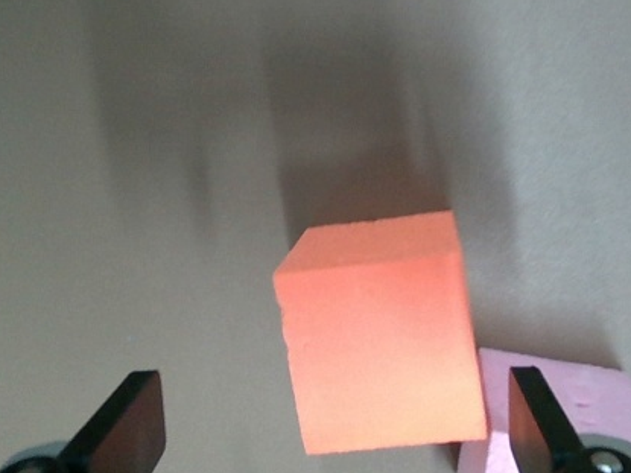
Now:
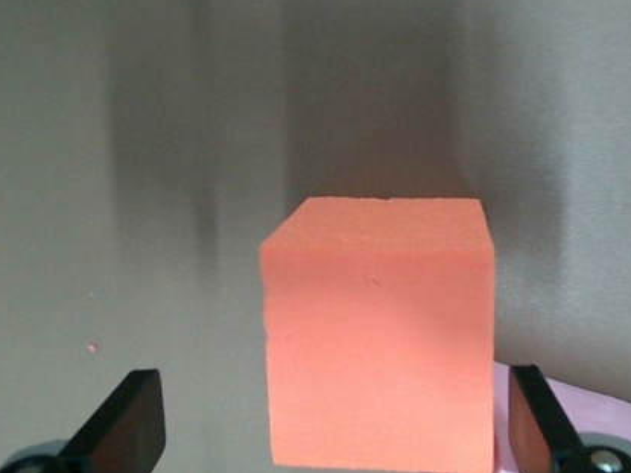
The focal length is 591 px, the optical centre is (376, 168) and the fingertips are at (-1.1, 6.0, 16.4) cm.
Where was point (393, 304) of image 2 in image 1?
[387, 308]
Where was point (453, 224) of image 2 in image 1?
[429, 235]
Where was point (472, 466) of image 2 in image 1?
[469, 432]
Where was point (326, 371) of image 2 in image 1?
[339, 370]
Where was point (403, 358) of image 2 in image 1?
[402, 351]
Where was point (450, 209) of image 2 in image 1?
[426, 223]
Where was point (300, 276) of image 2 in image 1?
[308, 294]
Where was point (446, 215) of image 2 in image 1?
[423, 228]
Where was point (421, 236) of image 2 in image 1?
[404, 249]
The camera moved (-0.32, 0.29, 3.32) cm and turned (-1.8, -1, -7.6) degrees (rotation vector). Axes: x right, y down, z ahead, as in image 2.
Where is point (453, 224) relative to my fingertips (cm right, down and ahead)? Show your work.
Same point in image 1: (429, 235)
Lens distortion: small
Corrected for the turn = (429, 235) rotated by (1.8, 1, 7.6) degrees = (431, 223)
Disparity in x = 431 - 453 = -22 px
Pixels from centre = 431 - 376 = 55 px
Depth = (focal length * move right - pixels from centre * move ahead) / disparity = (591 * (-0.32) - 55 * 3.32) / (-22) = (-189.12 - 182.6) / (-22) = -371.72 / (-22) = 16.9 cm
Right of the camera = (x - centre x) * depth / focal length = (453 - 376) * 16.9 / 591 = 2.2 cm
Down from the camera = (y - centre y) * depth / focal length = (224 - 168) * 16.9 / 591 = 1.6 cm
Offset = (right, down, depth) - fingertips = (2.2, 1.6, 16.9) - (-1.1, 6.0, 16.4) = (3.3, -4.4, 0.5) cm
If I closed now, would that point be between the fingertips? no
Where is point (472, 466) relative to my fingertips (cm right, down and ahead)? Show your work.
Same point in image 1: (469, 432)
Lens distortion: small
Corrected for the turn = (469, 432) rotated by (1.8, 1, 7.6) degrees = (444, 421)
Disparity in y = 421 - 466 = -45 px
Pixels from centre = 421 - 168 = 253 px
Depth = (focal length * move down - pixels from centre * move ahead) / disparity = (591 * 0.29 - 253 * 3.32) / (-45) = (171.39 - 839.96) / (-45) = -668.57 / (-45) = 14.9 cm
Right of the camera = (x - centre x) * depth / focal length = (472 - 376) * 14.9 / 591 = 2.4 cm
Down from the camera = (y - centre y) * depth / focal length = (466 - 168) * 14.9 / 591 = 7.5 cm
Offset = (right, down, depth) - fingertips = (2.4, 7.5, 14.9) - (-1.1, 6.0, 16.4) = (3.5, 1.5, -1.5) cm
If I closed now, would that point be between the fingertips? maybe
